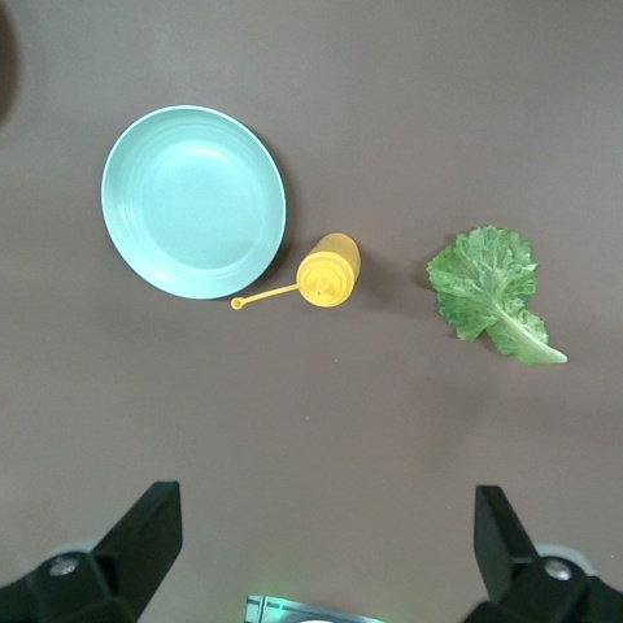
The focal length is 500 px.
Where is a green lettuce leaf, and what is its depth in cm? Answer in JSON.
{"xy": [484, 279], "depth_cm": 53.0}
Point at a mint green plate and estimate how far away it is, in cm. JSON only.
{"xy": [194, 191], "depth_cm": 53.9}
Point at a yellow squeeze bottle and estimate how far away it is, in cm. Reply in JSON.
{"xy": [329, 269], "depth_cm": 40.9}
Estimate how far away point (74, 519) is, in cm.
66.9
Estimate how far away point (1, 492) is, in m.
0.665
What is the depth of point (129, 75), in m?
0.519
